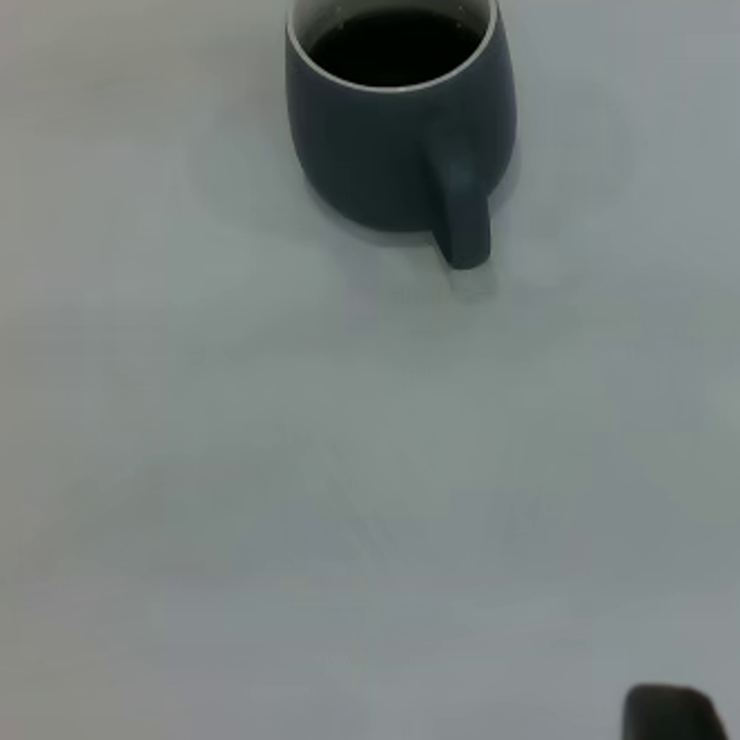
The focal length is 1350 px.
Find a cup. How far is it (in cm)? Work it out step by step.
Position in the image: (409, 152)
Opposite edges: (288, 104), (513, 104)
Size in the image = 513 − 288 = 225 px
Physical size ≈ 9.3 cm
Distance = focal length × physical size ÷ size in the image = 1350 × 9.3 ÷ 225 = 55.8 cm
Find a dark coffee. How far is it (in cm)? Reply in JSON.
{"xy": [384, 50], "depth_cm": 58.5}
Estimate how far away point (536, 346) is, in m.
0.560
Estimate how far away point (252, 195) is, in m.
0.597
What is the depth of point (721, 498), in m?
0.527
